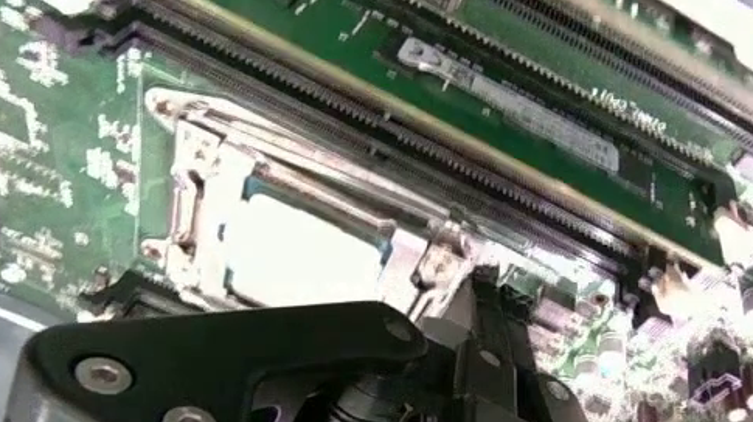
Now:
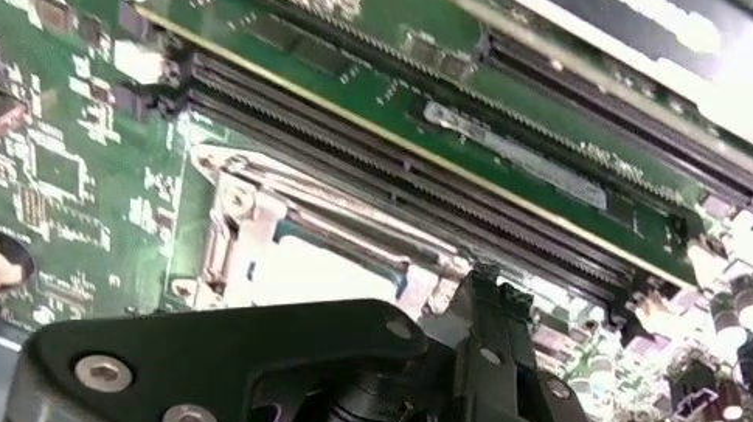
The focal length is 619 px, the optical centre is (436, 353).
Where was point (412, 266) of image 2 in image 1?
[398, 230]
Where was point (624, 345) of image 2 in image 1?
[637, 325]
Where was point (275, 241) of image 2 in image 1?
[245, 199]
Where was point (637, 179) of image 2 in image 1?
[658, 133]
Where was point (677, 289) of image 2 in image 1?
[699, 268]
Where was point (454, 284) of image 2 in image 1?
[445, 251]
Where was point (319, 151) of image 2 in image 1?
[286, 96]
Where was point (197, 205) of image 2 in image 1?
[159, 158]
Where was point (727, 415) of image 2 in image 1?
[751, 404]
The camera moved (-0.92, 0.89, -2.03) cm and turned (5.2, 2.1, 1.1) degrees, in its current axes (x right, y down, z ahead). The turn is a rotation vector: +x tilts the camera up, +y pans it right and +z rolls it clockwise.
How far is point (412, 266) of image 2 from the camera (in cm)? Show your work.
Match in image 1: (398, 230)
Lens distortion: small
With the camera's turn undone = (398, 230) rotated by (-5.2, -2.1, -1.1) degrees = (374, 288)
Parallax in x = 374 - 412 = -38 px
Pixels from centre = 374 - 436 = -62 px
Depth = (focal length * move right - pixels from centre * move ahead) / parallax = (619 * (-0.92) - (-62) * (-2.03)) / (-38) = (-569.48 - 125.86) / (-38) = -695.34 / (-38) = 18.3 cm
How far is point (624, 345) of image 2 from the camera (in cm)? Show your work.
Match in image 1: (637, 325)
Lens distortion: small
With the camera's turn undone = (637, 325) rotated by (-5.2, -2.1, -1.1) degrees = (612, 378)
Parallax in y = 378 - 345 = 33 px
Pixels from centre = 378 - 353 = 25 px
Depth = (focal length * move down - pixels from centre * move ahead) / parallax = (619 * 0.89 - 25 * (-2.03)) / 33 = (550.91 - (-50.75)) / 33 = 601.66 / 33 = 18.2 cm
